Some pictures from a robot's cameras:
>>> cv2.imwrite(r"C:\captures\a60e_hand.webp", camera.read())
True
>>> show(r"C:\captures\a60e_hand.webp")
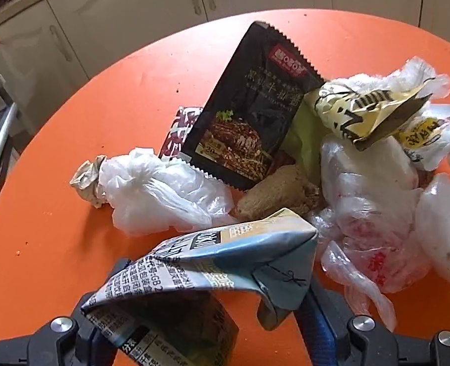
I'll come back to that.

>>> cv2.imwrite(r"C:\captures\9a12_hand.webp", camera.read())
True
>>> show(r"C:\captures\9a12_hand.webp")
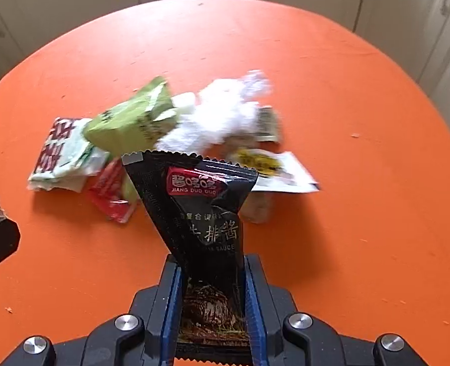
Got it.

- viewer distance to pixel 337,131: 0.234 m.
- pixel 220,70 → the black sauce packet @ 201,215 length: 0.203 m.
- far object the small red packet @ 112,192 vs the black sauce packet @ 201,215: The small red packet.
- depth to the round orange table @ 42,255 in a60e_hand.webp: 0.197 m.
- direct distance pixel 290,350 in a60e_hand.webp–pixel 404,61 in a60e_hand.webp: 0.279 m.
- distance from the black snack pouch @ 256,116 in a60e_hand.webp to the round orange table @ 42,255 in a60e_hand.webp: 0.183 m.
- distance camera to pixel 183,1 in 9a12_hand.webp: 0.343 m.
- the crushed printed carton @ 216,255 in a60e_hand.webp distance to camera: 0.078 m.
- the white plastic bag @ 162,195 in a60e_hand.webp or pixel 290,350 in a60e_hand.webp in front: Pixel 290,350 in a60e_hand.webp.
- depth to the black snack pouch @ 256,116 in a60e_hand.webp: 0.160 m.
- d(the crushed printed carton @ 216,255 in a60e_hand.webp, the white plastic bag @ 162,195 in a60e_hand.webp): 0.091 m.
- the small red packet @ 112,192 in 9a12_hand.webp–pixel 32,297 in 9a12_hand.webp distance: 0.102 m.
